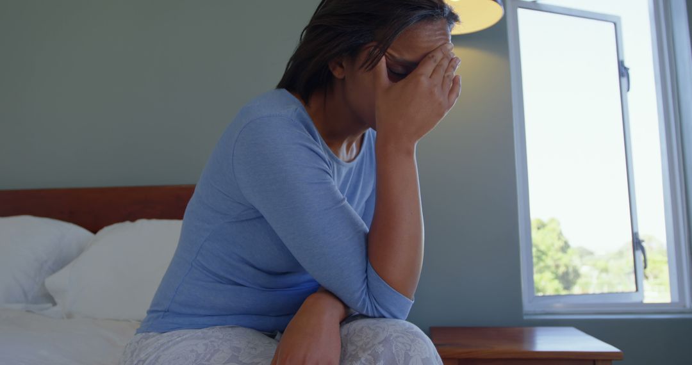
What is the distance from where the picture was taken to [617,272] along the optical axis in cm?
227

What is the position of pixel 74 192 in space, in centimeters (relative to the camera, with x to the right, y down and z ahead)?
(-107, 4, 214)

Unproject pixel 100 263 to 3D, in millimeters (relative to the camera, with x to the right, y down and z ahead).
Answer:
(-775, 256, 1730)

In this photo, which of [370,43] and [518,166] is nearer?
[370,43]

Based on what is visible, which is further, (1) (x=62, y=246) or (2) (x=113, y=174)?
(2) (x=113, y=174)

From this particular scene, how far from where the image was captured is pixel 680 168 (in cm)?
223

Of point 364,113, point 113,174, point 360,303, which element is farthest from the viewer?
point 113,174

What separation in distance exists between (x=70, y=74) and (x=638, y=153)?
2418 millimetres

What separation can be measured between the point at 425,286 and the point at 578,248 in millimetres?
705

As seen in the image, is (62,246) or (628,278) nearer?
(62,246)

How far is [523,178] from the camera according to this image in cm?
224

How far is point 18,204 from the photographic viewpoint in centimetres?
218

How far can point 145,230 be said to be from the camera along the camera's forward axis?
1823mm

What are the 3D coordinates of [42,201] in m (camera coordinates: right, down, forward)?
(-1.20, 0.07, 2.16)

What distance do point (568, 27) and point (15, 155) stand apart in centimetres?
243

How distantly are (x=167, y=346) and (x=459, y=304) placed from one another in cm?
146

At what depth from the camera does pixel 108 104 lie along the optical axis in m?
2.26

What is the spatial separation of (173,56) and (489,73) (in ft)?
4.22

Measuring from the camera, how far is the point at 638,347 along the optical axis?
6.63ft

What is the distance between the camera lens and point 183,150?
2.21 m

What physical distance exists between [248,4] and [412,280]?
1765 mm

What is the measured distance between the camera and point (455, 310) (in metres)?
2.07

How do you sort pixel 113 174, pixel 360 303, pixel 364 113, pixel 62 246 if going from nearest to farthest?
pixel 360 303 < pixel 364 113 < pixel 62 246 < pixel 113 174
